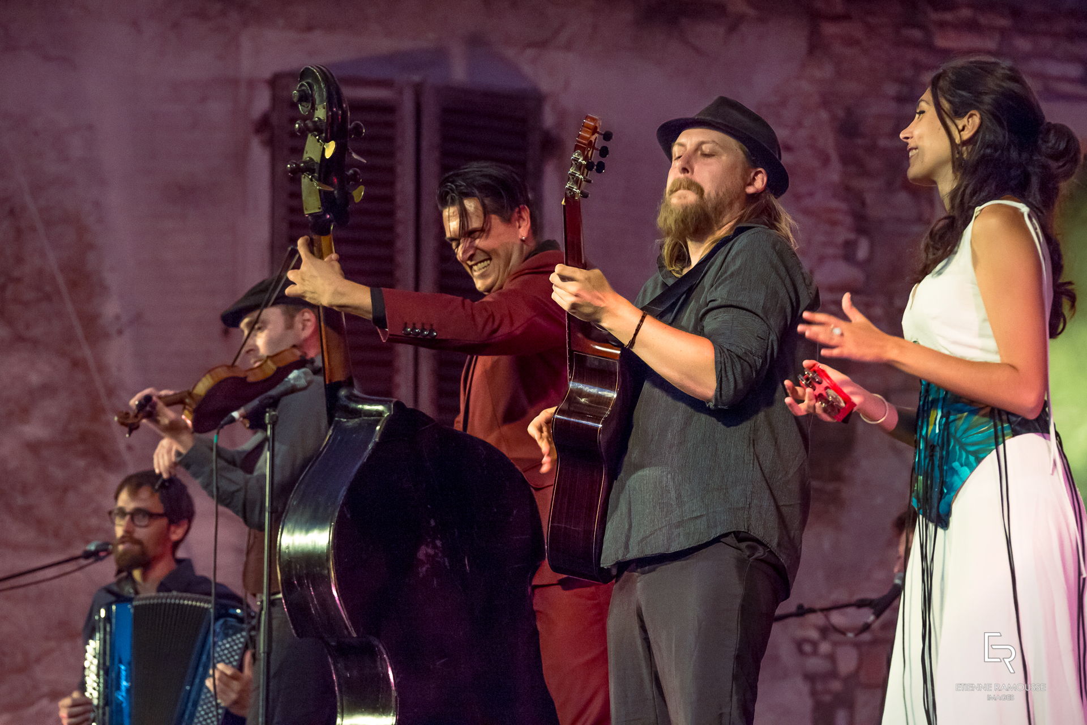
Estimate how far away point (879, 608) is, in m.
10.02
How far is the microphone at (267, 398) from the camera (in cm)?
746.9
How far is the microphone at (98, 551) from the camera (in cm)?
1003.1
